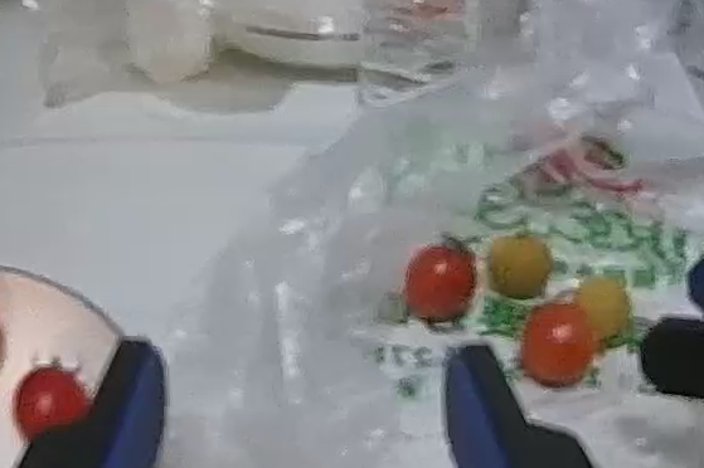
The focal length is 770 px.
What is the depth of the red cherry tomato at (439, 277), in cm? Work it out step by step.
Real size ≈ 2.9 cm
Endpoints: (439, 243), (439, 321)
Size in the image = 321 − 243 = 78 px
Distance from the camera = focal length × real size / size in the image = 770 × 2.9 / 78 = 28.6 cm
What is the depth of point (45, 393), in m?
0.220
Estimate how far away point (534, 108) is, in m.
0.310
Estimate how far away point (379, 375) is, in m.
0.261
